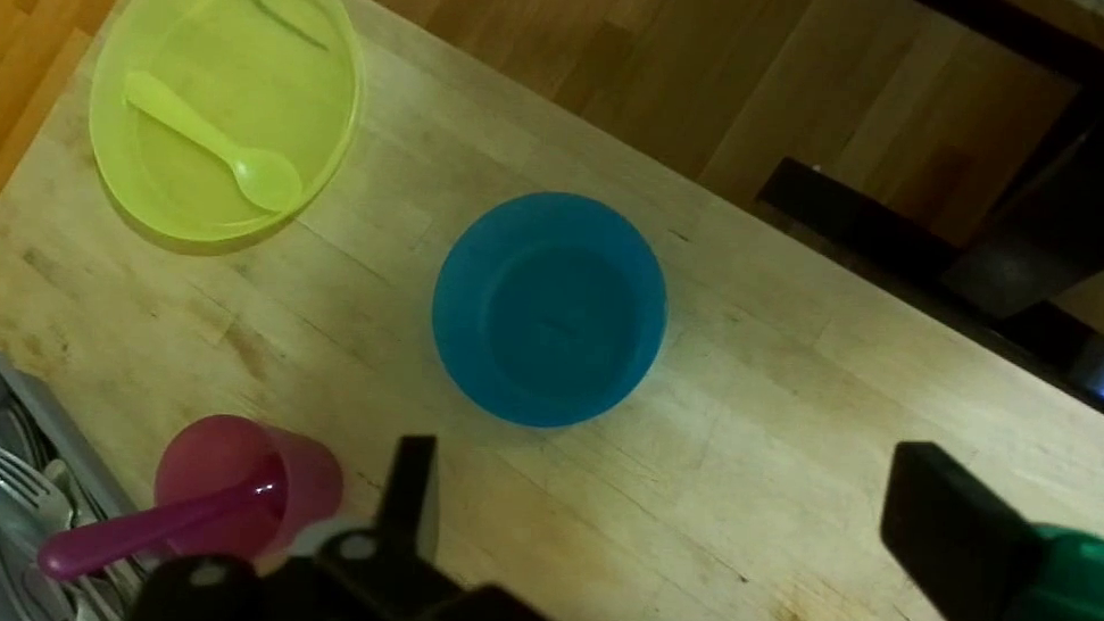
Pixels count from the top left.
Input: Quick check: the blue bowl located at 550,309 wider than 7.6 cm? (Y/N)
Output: Y
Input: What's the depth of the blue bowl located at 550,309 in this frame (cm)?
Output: I'd estimate 46.3 cm.
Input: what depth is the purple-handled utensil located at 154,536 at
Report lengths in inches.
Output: Looks like 16.0 in.
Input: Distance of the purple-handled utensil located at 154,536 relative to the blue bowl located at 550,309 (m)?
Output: About 0.235 m, straight-line.
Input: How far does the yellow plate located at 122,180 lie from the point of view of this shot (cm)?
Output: Close to 53.1 cm.
